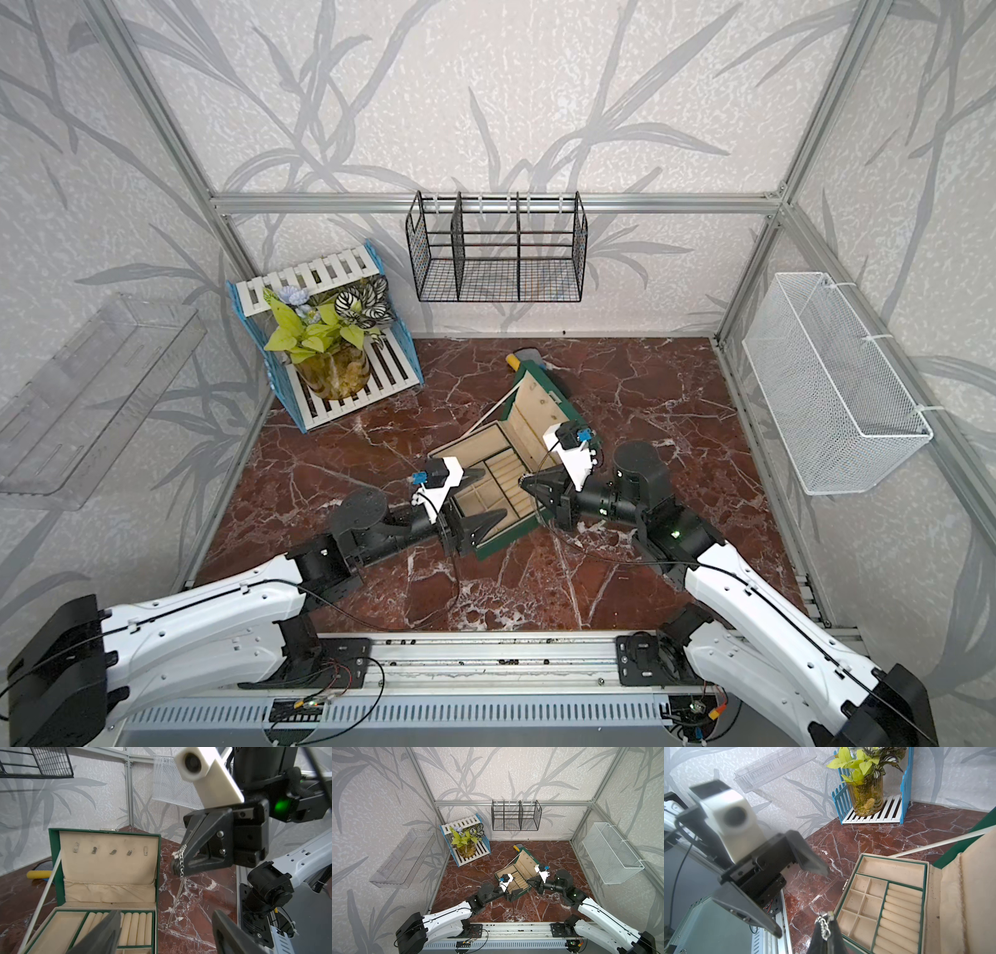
fingertips to the white strap at column 45, row 890 = 27.4 centimetres.
